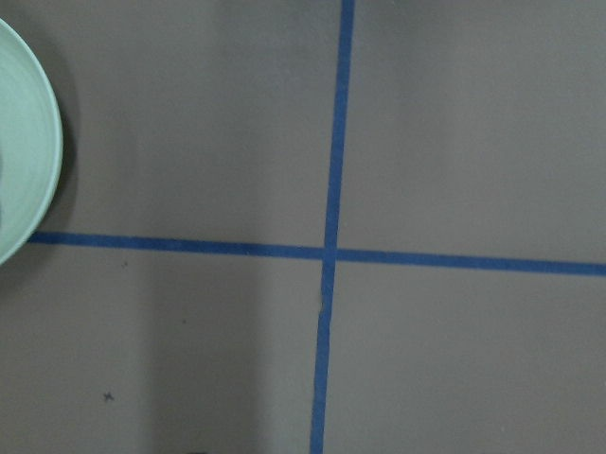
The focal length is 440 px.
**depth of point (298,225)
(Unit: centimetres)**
34.4 centimeters

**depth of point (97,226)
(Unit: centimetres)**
34.6 centimeters

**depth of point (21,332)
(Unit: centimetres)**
34.8 centimeters

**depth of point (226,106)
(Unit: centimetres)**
34.4 centimeters

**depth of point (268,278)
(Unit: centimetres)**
34.5 centimeters

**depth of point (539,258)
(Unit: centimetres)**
34.1 centimeters

